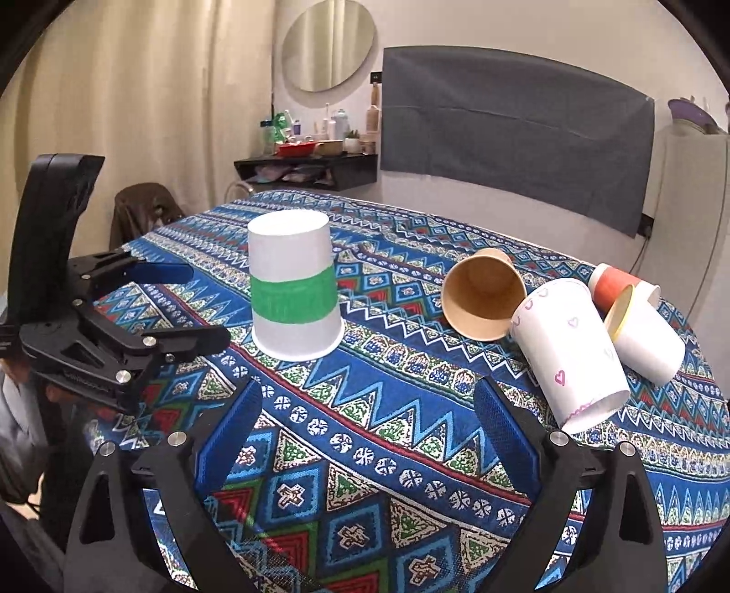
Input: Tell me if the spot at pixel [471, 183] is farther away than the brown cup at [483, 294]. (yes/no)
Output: yes
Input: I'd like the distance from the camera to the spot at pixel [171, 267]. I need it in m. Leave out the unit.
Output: 0.191
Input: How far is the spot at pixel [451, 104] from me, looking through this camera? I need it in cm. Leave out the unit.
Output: 86.6
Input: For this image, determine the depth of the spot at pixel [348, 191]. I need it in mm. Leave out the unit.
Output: 1325
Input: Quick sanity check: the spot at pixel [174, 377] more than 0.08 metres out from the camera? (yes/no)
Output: yes
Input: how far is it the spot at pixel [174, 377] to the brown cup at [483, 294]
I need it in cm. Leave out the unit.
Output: 27.0
